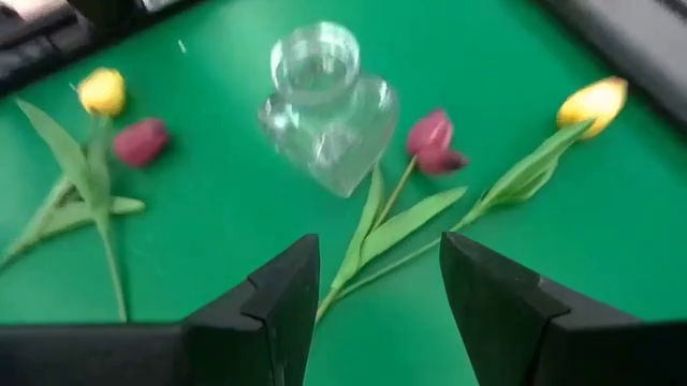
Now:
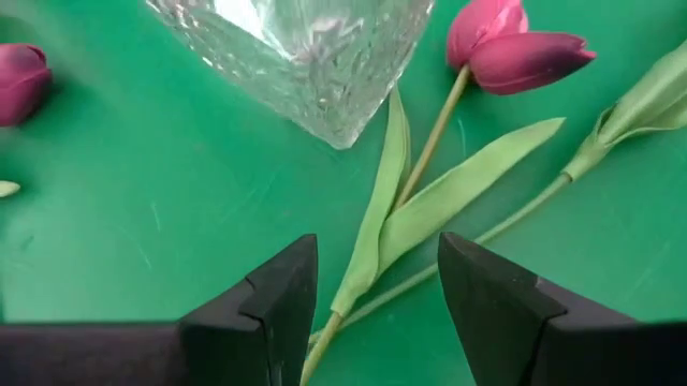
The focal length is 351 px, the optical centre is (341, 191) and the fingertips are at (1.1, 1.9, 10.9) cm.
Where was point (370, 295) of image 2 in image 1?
[355, 279]
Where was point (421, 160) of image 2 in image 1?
[387, 206]
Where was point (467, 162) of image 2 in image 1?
[413, 207]
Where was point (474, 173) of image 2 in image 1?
[416, 214]
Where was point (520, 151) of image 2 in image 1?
[441, 205]
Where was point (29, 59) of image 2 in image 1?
[158, 128]
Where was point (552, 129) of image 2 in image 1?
[459, 194]
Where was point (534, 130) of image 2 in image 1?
[449, 193]
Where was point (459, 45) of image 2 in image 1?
[413, 143]
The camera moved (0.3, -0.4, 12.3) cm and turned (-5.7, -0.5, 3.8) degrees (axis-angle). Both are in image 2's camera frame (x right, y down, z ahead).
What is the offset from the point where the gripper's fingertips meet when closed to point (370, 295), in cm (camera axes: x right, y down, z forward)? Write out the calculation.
Same point in image 1: (355, 279)
Lens distortion: small
Corrected for the turn = (355, 279) rotated by (5.7, 0.5, -3.8) degrees = (362, 242)
Disparity in y = 242 − 295 = -53 px
Pixels from centre = 242 − 191 = 51 px
Depth = (focal length × move down − pixels from centre × move ahead) / disparity = (351 × (-0.4) − 51 × 12.3) / (-53) = (-140.4 − 627.3) / (-53) = -767.7 / (-53) = 14.5 cm
Right of the camera = (x − centre x) × depth / focal length = (370 − 341) × 14.5 / 351 = 1.2 cm
Down from the camera = (y − centre y) × depth / focal length = (295 − 191) × 14.5 / 351 = 4.3 cm
Offset = (right, down, depth) − fingertips = (1.2, 4.3, 14.5) − (1.1, 1.9, 10.9) = (0.1, 2.4, 3.6) cm
Would closing now pinch that exact spot? no
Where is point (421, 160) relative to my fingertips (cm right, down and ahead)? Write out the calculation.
Same point in image 1: (387, 206)
Lens distortion: small
Corrected for the turn = (387, 206) rotated by (5.7, 0.5, -3.8) degrees = (390, 168)
Disparity in x = 390 − 421 = -31 px
Pixels from centre = 390 − 341 = 49 px
Depth = (focal length × move right − pixels from centre × move ahead) / disparity = (351 × 0.3 − 49 × 12.3) / (-31) = (105.3 − 602.7) / (-31) = -497.4 / (-31) = 16.0 cm
Right of the camera = (x − centre x) × depth / focal length = (421 − 341) × 16.0 / 351 = 3.6 cm
Down from the camera = (y − centre y) × depth / focal length = (160 − 191) × 16.0 / 351 = -1.4 cm
Offset = (right, down, depth) − fingertips = (3.6, -1.4, 16.0) − (1.1, 1.9, 10.9) = (2.5, -3.3, 5.1) cm
Would closing now pinch that exact spot? no
